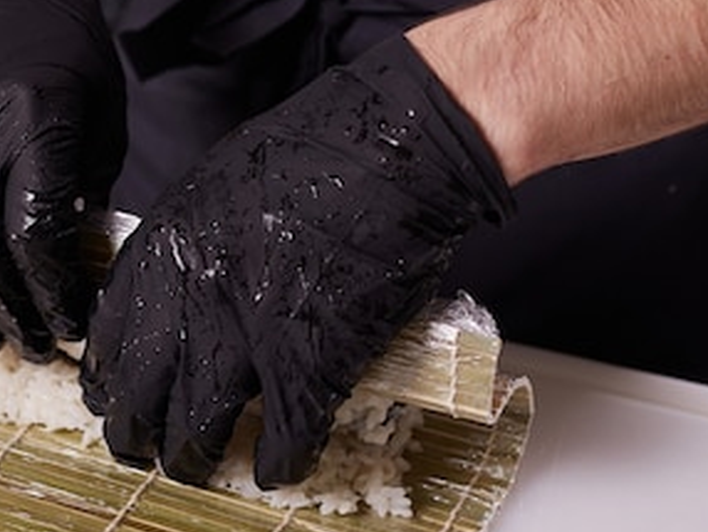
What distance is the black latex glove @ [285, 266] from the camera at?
98.6 centimetres

